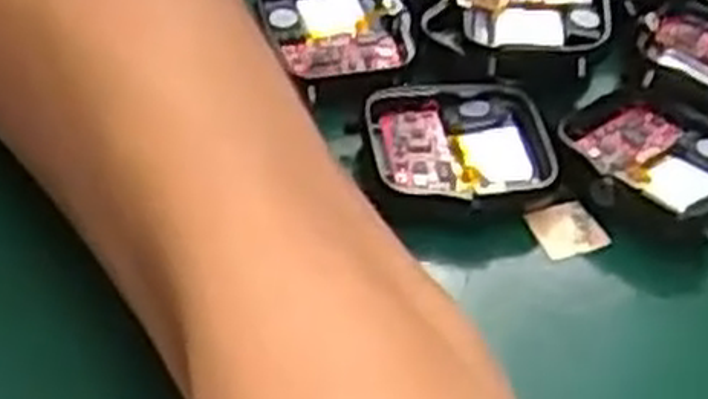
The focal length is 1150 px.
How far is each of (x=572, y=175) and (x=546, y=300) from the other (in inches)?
1.17

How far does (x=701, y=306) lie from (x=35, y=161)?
152 millimetres

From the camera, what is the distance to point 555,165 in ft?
0.881

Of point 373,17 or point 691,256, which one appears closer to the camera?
point 691,256

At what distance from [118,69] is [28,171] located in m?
0.052

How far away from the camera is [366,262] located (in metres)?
0.190

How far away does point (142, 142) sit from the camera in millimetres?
203

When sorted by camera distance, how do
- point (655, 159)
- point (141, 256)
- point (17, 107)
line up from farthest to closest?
1. point (655, 159)
2. point (17, 107)
3. point (141, 256)

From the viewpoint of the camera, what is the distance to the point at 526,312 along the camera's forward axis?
0.271 m

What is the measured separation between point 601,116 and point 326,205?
0.362 feet

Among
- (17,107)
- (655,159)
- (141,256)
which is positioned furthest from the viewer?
(655,159)

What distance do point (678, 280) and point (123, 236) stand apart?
0.424 feet

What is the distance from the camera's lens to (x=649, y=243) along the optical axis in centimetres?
26.6

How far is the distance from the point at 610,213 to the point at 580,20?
5.6cm

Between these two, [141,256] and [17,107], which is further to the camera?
[17,107]

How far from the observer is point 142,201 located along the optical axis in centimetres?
19.7

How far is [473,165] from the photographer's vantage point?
10.64 inches

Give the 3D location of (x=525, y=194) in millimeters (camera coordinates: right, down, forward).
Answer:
(39, -1, 265)

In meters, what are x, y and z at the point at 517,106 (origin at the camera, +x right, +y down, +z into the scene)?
(0.040, -0.023, 0.285)

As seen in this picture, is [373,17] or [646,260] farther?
[373,17]

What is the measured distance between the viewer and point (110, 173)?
8.05 inches

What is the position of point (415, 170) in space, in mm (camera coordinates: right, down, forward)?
(14, -7, 268)

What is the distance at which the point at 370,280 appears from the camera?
0.185 metres
